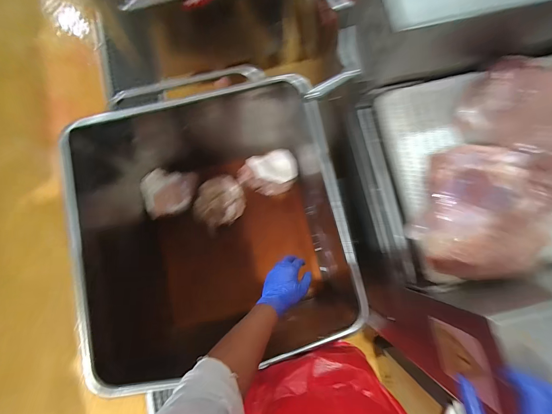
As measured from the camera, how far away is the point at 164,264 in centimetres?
102.2

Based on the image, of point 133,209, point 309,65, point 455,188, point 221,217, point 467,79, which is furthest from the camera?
point 309,65

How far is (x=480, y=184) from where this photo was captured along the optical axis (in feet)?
1.51

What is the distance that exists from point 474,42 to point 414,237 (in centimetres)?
37.0

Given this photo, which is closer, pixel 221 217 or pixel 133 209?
pixel 133 209

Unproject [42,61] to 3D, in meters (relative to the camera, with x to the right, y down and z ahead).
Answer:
(-1.169, -0.725, 1.408)

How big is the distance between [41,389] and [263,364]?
4.364ft

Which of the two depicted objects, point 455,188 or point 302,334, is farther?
point 302,334

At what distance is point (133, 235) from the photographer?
0.89 meters

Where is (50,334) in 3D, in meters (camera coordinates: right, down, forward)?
(-1.126, 0.635, 1.405)

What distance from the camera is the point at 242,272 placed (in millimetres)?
1152

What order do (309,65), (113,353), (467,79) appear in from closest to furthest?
(467,79), (113,353), (309,65)

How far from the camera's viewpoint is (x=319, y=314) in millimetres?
891

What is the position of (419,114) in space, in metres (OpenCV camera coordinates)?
(0.283, -0.183, 0.556)

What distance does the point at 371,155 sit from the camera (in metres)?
0.63

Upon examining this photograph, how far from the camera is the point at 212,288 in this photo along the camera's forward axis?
3.567 feet

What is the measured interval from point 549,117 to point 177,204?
3.487ft

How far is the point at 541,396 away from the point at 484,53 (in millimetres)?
545

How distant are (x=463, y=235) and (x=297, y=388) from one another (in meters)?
0.38

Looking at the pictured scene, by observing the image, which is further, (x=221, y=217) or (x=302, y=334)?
(x=221, y=217)

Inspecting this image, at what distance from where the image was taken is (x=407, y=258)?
58.6 cm

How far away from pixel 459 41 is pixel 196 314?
1078 millimetres

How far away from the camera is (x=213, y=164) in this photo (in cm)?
133.4
